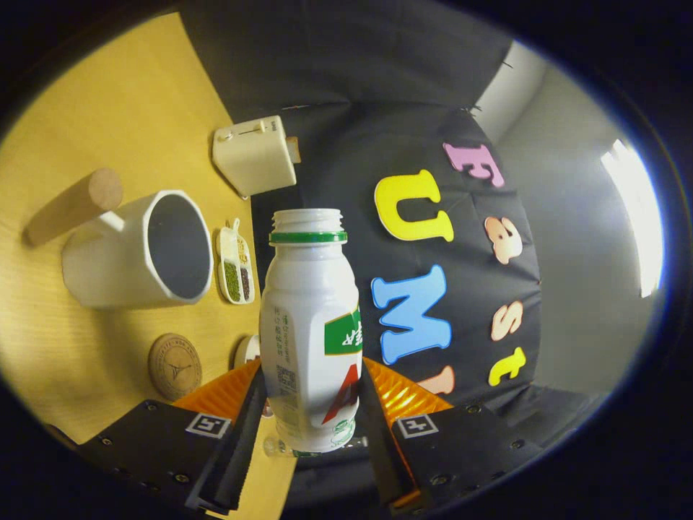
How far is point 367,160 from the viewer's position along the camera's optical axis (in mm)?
882

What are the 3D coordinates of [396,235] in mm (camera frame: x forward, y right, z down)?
(846, 184, -104)

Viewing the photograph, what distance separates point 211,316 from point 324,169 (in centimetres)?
75.7

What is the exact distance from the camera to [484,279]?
0.874 metres

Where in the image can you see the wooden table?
(88, 131)

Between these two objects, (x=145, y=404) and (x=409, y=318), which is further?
(x=409, y=318)

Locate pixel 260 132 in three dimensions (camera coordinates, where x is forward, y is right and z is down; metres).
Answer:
(0.398, -0.166, -0.305)

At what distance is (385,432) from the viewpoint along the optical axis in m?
0.067

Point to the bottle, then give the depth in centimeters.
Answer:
(311, 325), 9.4 centimeters

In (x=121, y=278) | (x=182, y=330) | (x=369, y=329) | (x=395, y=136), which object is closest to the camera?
(x=121, y=278)

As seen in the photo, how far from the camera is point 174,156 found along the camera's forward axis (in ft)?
0.822

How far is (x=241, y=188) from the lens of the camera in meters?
0.524

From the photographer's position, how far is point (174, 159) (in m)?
0.250

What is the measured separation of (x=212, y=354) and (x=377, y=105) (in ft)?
4.282

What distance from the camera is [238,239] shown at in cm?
45.2

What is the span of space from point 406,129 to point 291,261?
1.157 metres

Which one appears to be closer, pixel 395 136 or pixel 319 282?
pixel 319 282

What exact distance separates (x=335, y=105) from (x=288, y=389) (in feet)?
4.053

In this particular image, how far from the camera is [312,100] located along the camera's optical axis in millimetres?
829
